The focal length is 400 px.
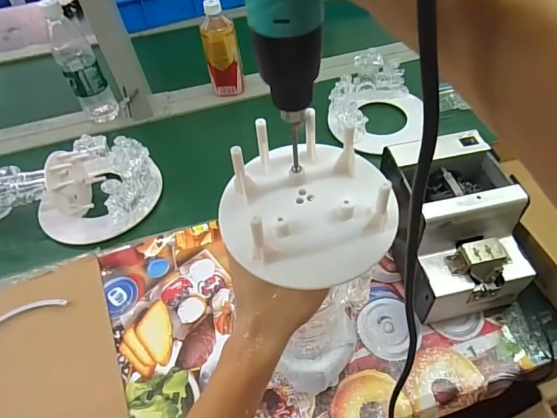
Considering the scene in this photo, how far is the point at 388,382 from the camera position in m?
0.45

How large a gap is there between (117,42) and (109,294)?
1.402 feet

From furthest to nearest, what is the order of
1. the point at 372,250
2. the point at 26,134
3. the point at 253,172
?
1. the point at 26,134
2. the point at 253,172
3. the point at 372,250

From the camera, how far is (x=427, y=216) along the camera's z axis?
1.368ft

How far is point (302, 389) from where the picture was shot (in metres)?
0.43

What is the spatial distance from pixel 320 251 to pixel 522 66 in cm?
13.9

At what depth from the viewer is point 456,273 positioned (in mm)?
448

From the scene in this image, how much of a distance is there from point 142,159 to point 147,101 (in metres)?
0.20

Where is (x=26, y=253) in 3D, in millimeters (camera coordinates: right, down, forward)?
(-416, 73, 698)

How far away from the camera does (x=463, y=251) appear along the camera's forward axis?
0.44 meters

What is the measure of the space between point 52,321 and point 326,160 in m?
0.46

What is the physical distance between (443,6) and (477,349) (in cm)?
45.7

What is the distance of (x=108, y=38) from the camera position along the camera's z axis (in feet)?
2.25

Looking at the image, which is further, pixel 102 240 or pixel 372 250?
pixel 102 240

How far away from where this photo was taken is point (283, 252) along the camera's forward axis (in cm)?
22.7

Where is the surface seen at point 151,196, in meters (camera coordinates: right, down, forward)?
(-0.203, -0.022, 0.662)

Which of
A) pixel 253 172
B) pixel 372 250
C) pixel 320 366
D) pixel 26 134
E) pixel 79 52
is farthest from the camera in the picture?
pixel 26 134

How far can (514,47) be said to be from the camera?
0.12 m

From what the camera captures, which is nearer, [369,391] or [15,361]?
[369,391]

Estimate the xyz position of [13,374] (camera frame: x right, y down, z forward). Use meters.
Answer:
(-0.310, 0.193, 0.503)

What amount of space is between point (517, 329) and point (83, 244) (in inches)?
23.81

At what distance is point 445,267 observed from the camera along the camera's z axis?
452mm
